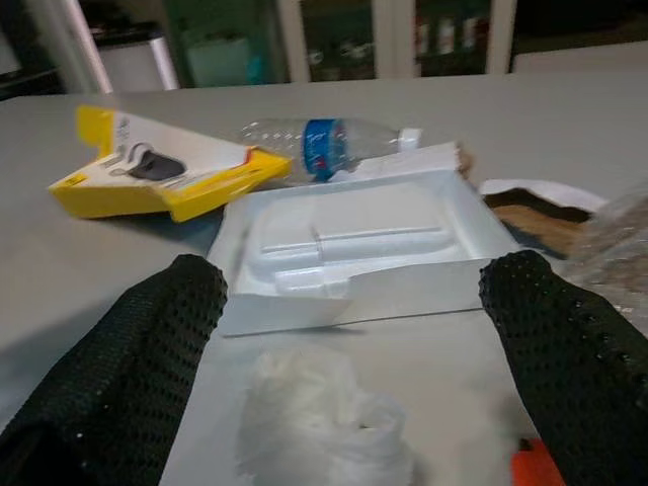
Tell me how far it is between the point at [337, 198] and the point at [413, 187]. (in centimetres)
4.6

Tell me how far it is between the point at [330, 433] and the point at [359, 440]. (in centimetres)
0.9

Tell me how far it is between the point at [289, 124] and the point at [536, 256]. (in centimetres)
27.1

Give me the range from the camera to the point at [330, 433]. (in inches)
5.1

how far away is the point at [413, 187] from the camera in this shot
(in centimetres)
24.9

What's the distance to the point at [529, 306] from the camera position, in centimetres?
8.2

